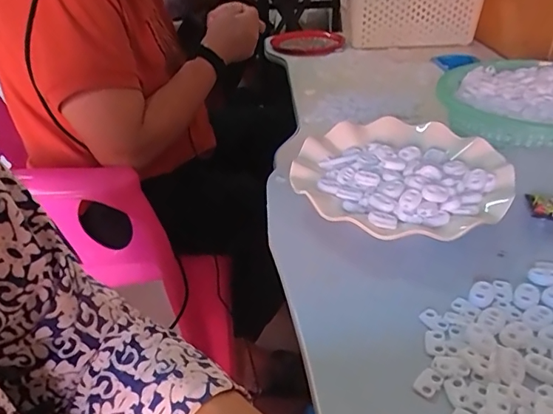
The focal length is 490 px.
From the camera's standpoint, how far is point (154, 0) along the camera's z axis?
93.5cm

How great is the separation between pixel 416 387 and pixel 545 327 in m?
0.095

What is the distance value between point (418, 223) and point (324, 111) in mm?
449

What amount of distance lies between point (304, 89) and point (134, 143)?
13.23 inches

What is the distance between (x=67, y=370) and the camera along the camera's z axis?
274mm

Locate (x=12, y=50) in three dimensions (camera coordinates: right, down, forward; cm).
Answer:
(-35.6, -21.1, 65.8)

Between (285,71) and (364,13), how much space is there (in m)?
0.253

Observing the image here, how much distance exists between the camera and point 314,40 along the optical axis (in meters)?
1.203

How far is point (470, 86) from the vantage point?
63.2cm

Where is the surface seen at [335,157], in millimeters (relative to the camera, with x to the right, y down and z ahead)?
(56, -47, 463)

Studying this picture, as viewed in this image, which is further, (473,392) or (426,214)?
(426,214)

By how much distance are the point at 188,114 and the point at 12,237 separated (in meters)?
0.600

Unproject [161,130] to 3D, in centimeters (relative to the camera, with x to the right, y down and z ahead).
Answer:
(-18.8, -12.5, 80.0)

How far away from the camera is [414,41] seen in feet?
3.537

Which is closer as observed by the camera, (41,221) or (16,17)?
(41,221)

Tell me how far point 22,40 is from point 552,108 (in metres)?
0.674

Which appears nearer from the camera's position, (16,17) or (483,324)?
(483,324)

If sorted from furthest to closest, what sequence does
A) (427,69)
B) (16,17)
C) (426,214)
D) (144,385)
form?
(427,69)
(16,17)
(426,214)
(144,385)

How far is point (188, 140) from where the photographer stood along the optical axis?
0.831 meters

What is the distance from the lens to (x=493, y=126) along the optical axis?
0.524m

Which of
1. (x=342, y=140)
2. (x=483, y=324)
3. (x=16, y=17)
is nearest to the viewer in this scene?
(x=483, y=324)

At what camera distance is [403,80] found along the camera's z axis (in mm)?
961

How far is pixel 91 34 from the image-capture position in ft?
2.126
